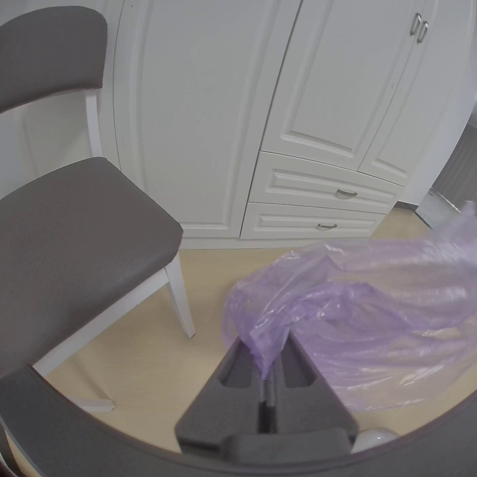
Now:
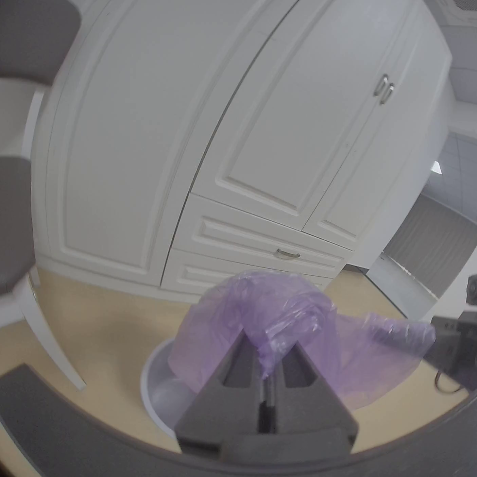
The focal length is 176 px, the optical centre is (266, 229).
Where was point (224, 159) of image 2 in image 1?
[286, 115]
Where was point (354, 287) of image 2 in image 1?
[405, 224]
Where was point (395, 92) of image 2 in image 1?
[430, 30]
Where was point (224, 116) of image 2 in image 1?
[280, 77]
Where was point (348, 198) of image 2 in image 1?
[397, 136]
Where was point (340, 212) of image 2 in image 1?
[391, 150]
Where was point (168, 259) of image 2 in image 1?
[245, 212]
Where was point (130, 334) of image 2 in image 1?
[222, 281]
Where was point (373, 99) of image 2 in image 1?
[410, 38]
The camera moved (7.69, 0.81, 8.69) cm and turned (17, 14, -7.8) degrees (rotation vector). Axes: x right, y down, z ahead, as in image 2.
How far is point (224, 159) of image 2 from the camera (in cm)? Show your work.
Match in image 1: (286, 115)
Lens distortion: too large to triangulate
Depth by eye: about 41.6 cm
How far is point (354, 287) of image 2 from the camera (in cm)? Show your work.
Match in image 1: (405, 224)
Lens distortion: too large to triangulate
Depth by eye: about 168.5 cm
